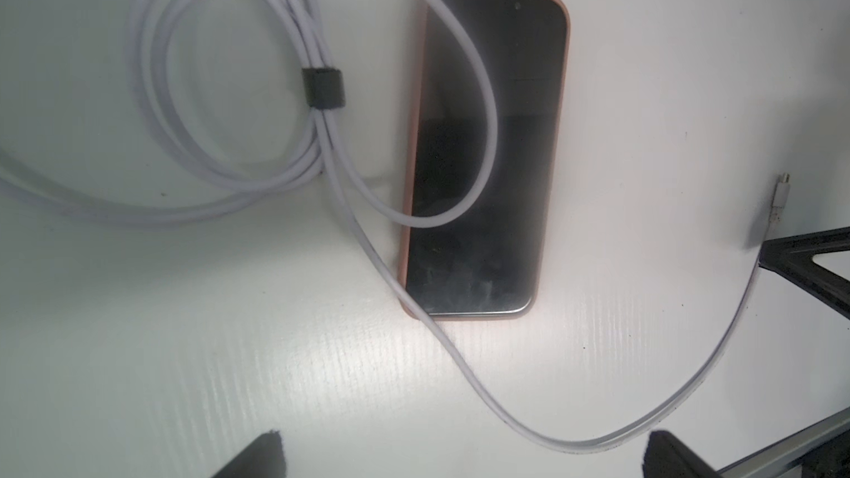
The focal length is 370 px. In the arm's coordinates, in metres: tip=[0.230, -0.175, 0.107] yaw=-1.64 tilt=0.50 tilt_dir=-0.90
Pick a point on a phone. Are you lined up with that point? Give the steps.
Phone: pixel (469, 263)
Going straight down, the gripper lands at: (389, 319)
Error right in the image ≈ 0.037 m
Error up in the image ≈ 0.026 m
Image right, in the arm's axes = (cos(yaw), sin(yaw)) = (cos(-1.64), sin(-1.64)) = (-0.069, -0.998)
Image up, in the arm's axes = (-sin(yaw), cos(yaw)) = (0.998, -0.069)
Move = error right * image right + error up * image up = 0.037 * (-0.069, -0.998) + 0.026 * (0.998, -0.069) = (0.023, -0.039) m
New position = tip + move = (0.230, -0.175) + (0.023, -0.039) = (0.253, -0.214) m
Distance to move = sqrt(0.023^2 + (-0.039)^2) = 0.045 m
Lined up (within 0.02 m)? 0.045 >= 0.02, so no
